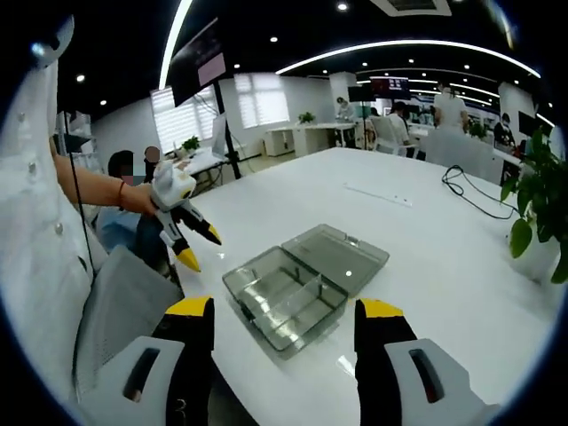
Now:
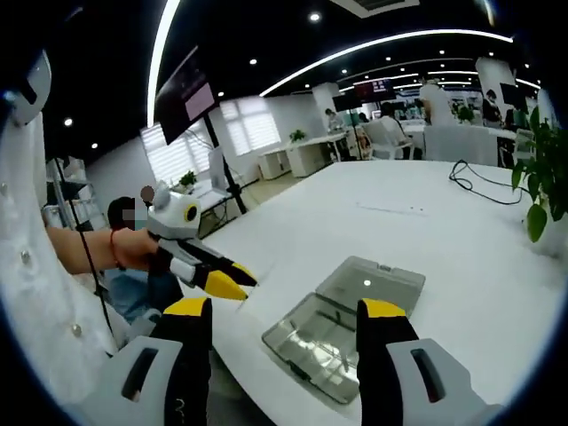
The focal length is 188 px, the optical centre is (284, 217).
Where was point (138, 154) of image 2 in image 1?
[146, 114]
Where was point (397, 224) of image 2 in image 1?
[376, 207]
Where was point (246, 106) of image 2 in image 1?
[260, 81]
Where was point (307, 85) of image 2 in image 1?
[325, 71]
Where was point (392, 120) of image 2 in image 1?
[399, 118]
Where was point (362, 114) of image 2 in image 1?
[374, 109]
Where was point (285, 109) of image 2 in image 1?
[299, 91]
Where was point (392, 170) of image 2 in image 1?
[388, 163]
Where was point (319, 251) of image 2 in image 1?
[297, 218]
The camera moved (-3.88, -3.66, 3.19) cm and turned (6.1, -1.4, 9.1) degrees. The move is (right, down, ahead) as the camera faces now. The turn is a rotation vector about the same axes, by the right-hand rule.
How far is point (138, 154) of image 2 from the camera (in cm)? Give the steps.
Match in image 1: (146, 114)
Lens distortion: too large to triangulate
Depth ≈ 367.2 cm
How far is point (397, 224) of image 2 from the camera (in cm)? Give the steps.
Match in image 1: (376, 207)
Lens distortion: too large to triangulate
Depth ≈ 43.8 cm
